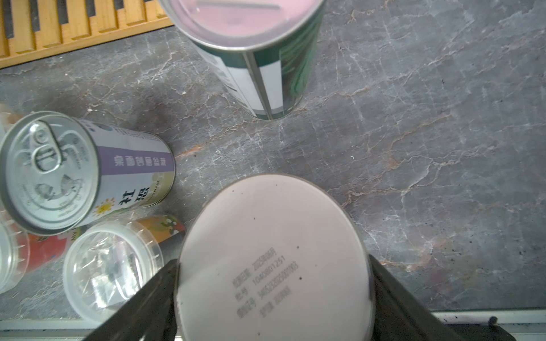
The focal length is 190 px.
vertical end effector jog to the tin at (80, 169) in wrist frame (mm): up: 30
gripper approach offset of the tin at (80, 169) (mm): 46
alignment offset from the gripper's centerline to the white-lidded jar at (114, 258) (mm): left: 114; down: 32
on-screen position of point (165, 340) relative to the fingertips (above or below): below
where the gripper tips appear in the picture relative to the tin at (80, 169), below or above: below
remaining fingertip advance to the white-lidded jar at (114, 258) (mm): 33
